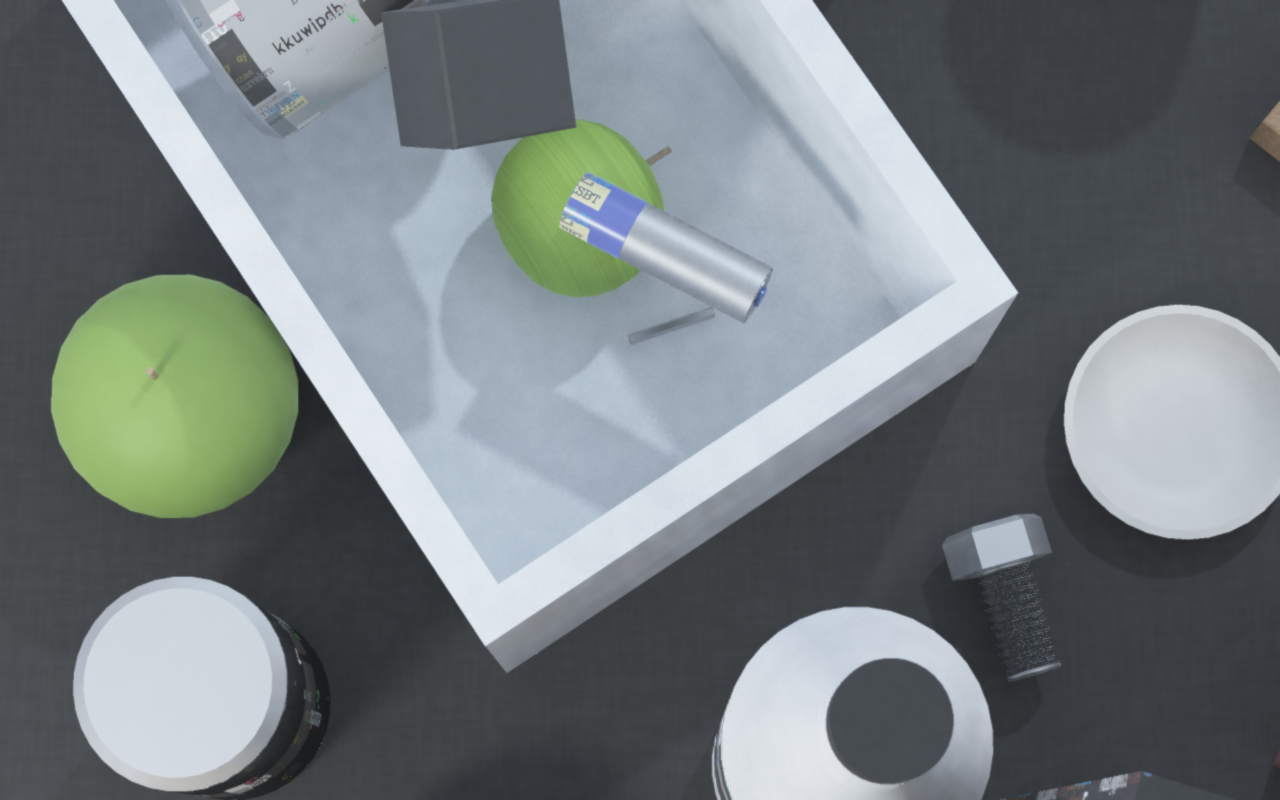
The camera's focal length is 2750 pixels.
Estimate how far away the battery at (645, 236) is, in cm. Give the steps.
Real size ≈ 7.1 cm
Endpoints: (570, 197), (762, 297)
Apparent size = sqrt((762 - 570)^2 + (297 - 197)^2) = 216 px
Depth = focal length * real size / apparent size = 2750 * 7.1 / 216 = 90.4 cm
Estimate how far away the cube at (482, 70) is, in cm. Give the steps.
Real size ≈ 5.9 cm
Endpoints: (392, 84), (566, 59)
Apparent size = sqrt((566 - 392)^2 + (84 - 59)^2) = 176 px
Depth = focal length * real size / apparent size = 2750 * 5.9 / 176 = 92.2 cm
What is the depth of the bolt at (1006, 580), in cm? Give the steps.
Real size ≈ 5.5 cm
Endpoints: (989, 522), (1034, 674)
Apparent size = sqrt((1034 - 989)^2 + (674 - 522)^2) = 159 px
Depth = focal length * real size / apparent size = 2750 * 5.5 / 159 = 95.1 cm
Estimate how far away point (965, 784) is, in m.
0.757
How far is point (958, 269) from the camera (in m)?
0.866
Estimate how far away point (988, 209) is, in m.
0.992
